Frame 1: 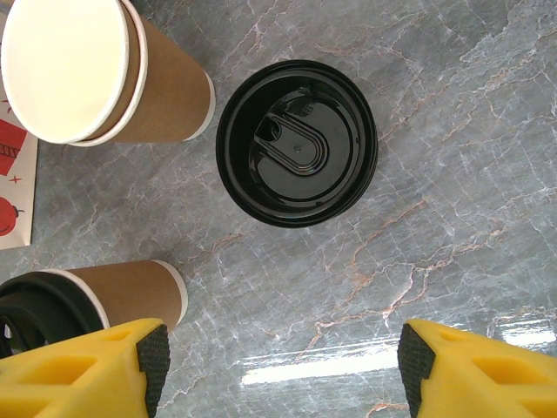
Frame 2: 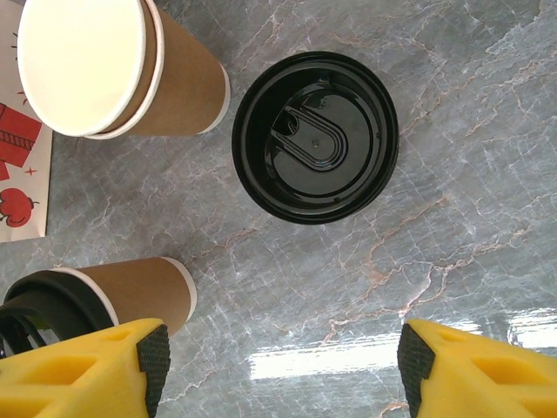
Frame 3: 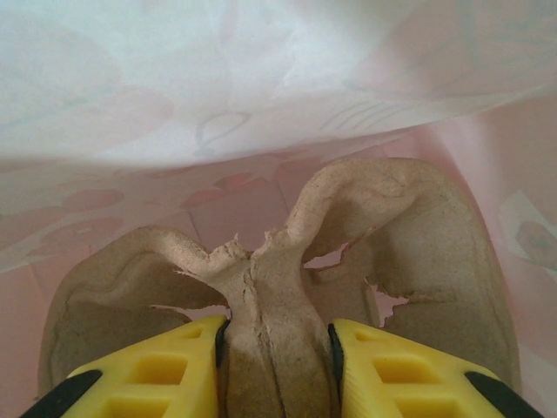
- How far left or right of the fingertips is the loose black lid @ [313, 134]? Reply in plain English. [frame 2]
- 0.018 meters right.
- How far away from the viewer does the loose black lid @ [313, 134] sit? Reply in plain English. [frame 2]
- It's roughly 0.193 meters from the lens.
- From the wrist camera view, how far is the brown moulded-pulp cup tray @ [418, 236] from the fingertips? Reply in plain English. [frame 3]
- I estimate 0.056 meters.
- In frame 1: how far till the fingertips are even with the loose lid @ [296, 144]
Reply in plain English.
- 0.125 meters in the pointing direction.
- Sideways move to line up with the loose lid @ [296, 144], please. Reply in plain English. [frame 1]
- Just about 0.008 meters right.
